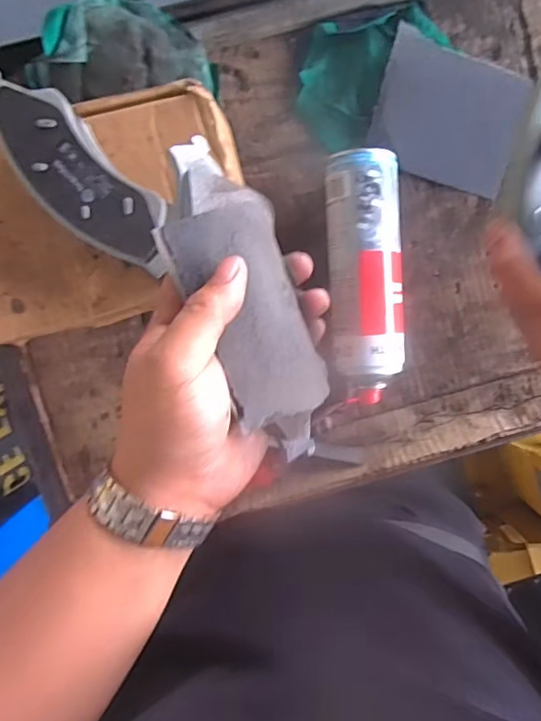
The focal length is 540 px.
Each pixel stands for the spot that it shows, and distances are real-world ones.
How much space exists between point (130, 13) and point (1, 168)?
6.62 inches

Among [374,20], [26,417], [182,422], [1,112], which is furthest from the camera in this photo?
[26,417]

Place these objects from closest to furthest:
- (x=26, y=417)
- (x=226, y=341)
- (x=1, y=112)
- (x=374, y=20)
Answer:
(x=226, y=341)
(x=1, y=112)
(x=374, y=20)
(x=26, y=417)

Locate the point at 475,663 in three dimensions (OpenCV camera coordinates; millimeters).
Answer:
(112, 164, 274)

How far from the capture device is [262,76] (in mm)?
510

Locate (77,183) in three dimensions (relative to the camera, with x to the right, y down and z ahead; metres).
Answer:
(-0.136, -0.131, 0.423)

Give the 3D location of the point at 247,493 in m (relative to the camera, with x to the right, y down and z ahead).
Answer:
(-0.016, 0.125, 0.513)

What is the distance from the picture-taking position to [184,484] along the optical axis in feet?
0.88

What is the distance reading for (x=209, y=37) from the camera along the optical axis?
0.49m

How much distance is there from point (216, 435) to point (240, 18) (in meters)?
0.40

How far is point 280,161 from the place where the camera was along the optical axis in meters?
0.52

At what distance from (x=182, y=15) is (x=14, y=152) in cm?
19.2

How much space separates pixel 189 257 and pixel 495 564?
1.02 meters

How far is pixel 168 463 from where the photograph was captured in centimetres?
25.8

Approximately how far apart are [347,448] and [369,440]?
0.077ft

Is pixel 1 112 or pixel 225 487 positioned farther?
pixel 1 112

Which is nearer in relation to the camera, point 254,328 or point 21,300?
point 254,328

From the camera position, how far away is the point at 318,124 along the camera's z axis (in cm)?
50.7

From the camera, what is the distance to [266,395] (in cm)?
28.5

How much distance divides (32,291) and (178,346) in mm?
259

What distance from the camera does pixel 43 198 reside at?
0.43 m

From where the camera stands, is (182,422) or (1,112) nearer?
(182,422)

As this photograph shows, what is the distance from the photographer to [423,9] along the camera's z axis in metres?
0.48
